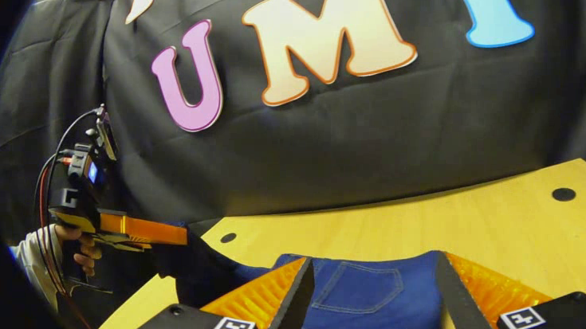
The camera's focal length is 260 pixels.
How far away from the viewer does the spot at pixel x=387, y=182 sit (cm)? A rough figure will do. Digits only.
59
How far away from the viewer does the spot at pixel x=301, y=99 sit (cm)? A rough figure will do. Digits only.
59
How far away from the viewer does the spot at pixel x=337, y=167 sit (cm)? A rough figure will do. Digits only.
63
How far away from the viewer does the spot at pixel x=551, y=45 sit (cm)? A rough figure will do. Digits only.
27
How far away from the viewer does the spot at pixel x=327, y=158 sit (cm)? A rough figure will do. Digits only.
63
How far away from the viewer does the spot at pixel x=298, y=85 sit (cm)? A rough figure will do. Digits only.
58
